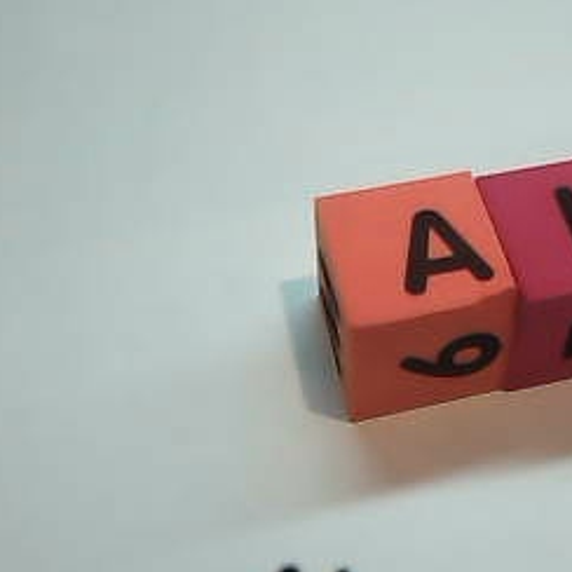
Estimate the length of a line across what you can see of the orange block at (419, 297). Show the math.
Physical size ≈ 6.9 cm
Edge pixels: (397, 187), (440, 401)
Size in the image = √((440 - 397)² + (401 - 187)²) = 218 px
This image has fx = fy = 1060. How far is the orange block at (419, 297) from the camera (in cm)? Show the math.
Depth = focal length × physical size / size in the image = 1060 × 6.9 / 218 = 33.6 cm
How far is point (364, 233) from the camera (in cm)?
32.3
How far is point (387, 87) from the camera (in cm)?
44.4
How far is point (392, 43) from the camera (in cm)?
46.4
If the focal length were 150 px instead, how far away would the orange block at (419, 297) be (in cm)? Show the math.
Depth = focal length × physical size / size in the image = 150 × 6.9 / 218 = 4.7 cm
